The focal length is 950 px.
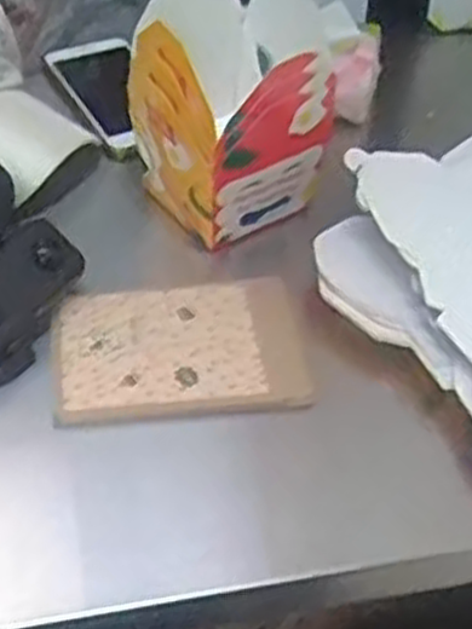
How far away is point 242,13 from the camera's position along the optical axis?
2.279ft

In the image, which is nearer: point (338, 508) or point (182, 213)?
point (338, 508)

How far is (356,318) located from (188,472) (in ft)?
0.47

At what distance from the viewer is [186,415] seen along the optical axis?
553mm

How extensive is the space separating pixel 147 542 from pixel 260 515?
66 mm

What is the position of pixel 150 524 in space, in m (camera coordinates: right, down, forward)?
(-0.048, 0.118, 0.524)

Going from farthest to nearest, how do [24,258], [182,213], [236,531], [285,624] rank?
[182,213]
[24,258]
[236,531]
[285,624]

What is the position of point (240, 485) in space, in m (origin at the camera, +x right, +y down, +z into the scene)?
(0.002, 0.099, 0.540)

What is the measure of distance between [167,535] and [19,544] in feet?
0.27

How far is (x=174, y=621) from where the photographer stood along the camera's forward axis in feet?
1.53

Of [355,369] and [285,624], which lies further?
[355,369]

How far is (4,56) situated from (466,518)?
47.8 cm

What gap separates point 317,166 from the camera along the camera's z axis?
0.68m

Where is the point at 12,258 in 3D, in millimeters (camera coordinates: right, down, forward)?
(-136, -34, 574)

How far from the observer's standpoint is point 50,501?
0.52 m

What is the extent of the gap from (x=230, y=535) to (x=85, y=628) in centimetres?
10.4

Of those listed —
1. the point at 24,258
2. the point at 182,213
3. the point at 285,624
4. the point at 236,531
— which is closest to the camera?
the point at 285,624

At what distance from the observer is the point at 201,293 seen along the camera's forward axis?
0.62 meters

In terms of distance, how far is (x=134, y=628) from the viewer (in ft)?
1.51

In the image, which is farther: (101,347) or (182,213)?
(182,213)

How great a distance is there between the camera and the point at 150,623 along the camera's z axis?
18.27 inches

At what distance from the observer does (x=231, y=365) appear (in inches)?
22.62

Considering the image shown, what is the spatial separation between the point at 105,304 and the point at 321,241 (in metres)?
0.14
